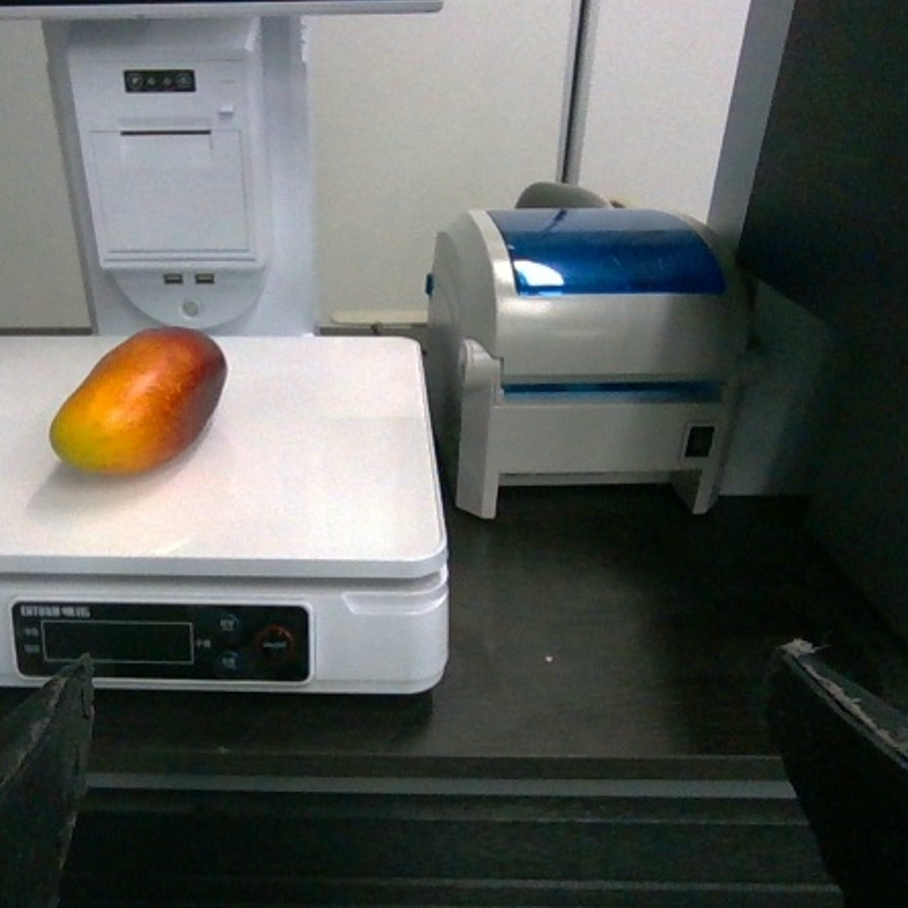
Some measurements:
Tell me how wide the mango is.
60 millimeters
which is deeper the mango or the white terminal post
the white terminal post
